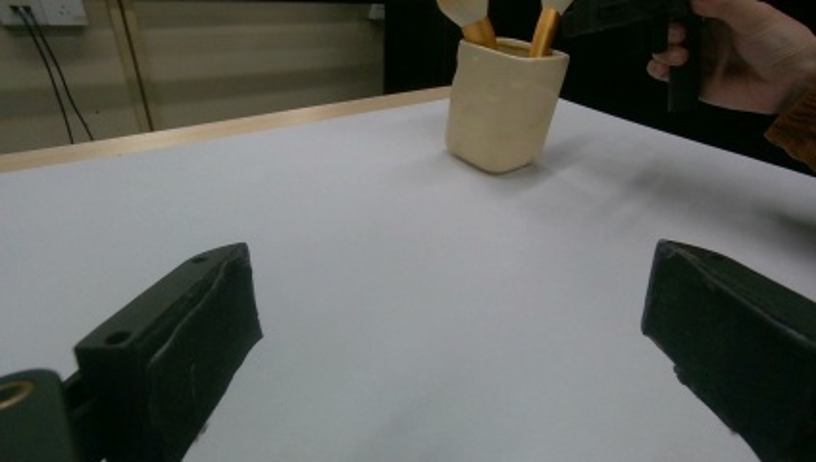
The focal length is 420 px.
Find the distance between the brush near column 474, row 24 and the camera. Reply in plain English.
The brush near column 474, row 24 is at a depth of 0.362 m.
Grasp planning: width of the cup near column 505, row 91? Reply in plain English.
For the cup near column 505, row 91, the width is 0.099 m.
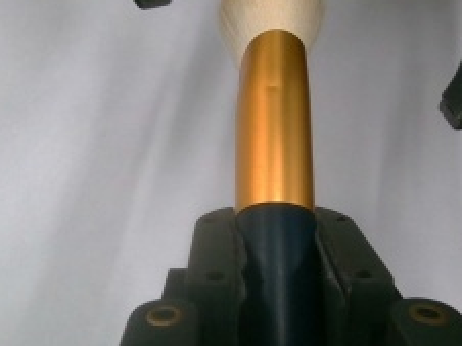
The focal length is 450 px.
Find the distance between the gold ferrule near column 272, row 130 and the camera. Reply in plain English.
The gold ferrule near column 272, row 130 is at a depth of 0.087 m.
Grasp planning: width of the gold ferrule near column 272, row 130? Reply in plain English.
For the gold ferrule near column 272, row 130, the width is 0.015 m.
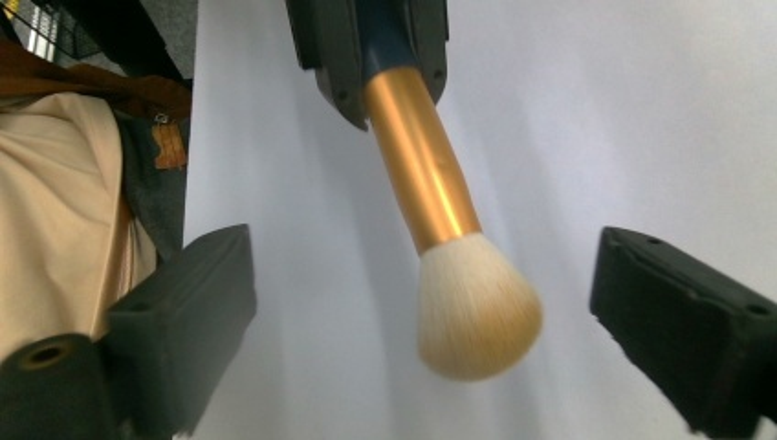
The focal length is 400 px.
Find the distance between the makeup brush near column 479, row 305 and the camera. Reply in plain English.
The makeup brush near column 479, row 305 is at a depth of 0.082 m.
